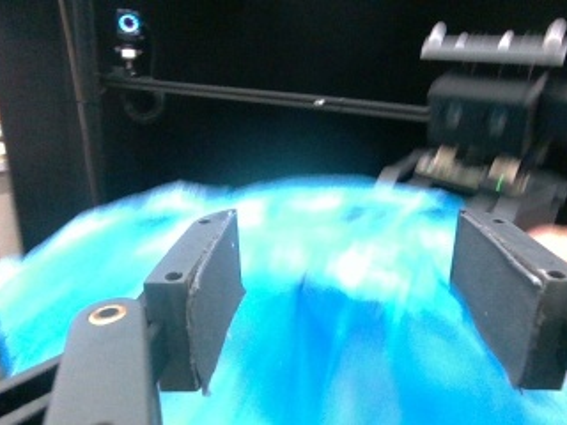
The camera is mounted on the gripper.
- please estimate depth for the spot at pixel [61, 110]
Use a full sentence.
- Measured from the camera, the spot at pixel [61, 110] is 57.7 inches away.
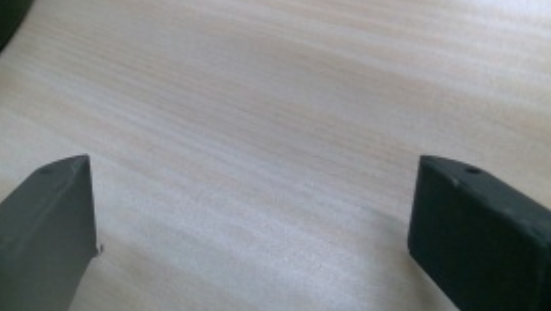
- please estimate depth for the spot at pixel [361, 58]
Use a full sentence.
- Measured from the camera, the spot at pixel [361, 58] is 5.7 inches away.
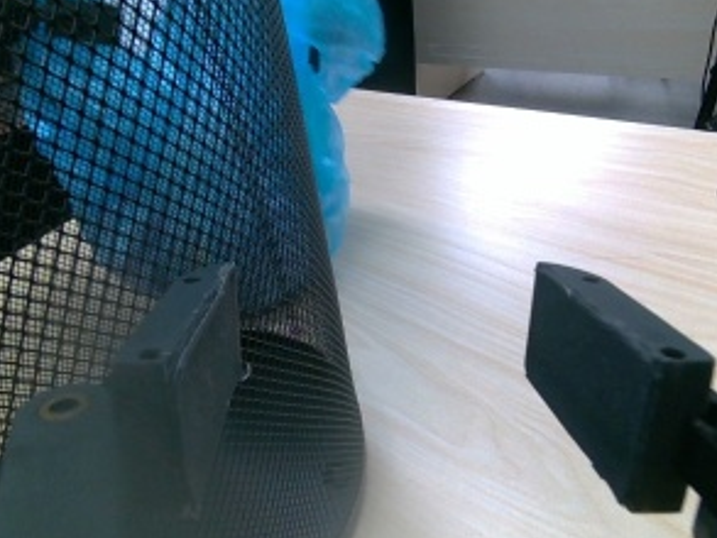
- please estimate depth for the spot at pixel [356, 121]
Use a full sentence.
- Measured from the camera, the spot at pixel [356, 121] is 24.1 inches away.
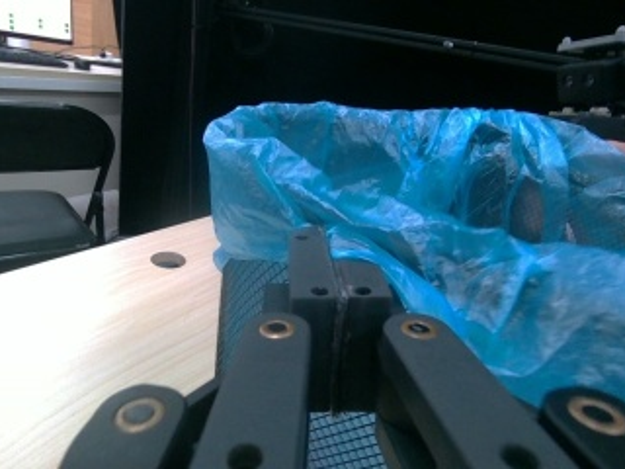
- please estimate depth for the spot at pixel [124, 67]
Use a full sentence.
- Measured from the camera, the spot at pixel [124, 67] is 57.8 inches away.
